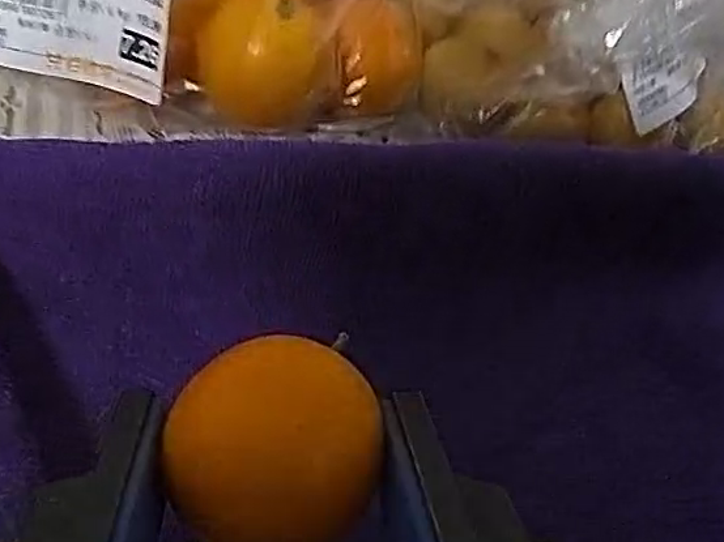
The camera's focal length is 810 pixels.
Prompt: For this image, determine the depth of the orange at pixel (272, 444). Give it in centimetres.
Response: 10.0 centimetres

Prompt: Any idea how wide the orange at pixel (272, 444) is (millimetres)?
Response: 31 millimetres

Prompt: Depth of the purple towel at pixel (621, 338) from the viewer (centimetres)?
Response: 18.3 centimetres

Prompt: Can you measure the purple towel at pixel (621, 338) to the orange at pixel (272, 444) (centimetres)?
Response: 12.0 centimetres

